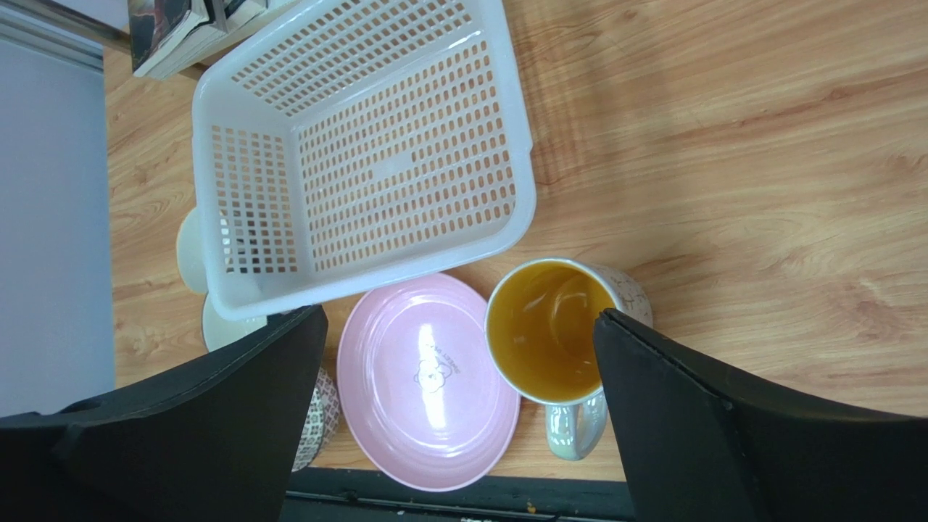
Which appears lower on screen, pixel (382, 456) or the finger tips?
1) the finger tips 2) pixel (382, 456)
2) pixel (382, 456)
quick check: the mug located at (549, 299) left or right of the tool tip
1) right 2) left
1) right
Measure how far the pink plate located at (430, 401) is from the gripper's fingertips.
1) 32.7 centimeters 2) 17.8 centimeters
1) 32.7 centimeters
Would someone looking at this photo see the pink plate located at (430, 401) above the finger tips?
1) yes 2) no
2) no
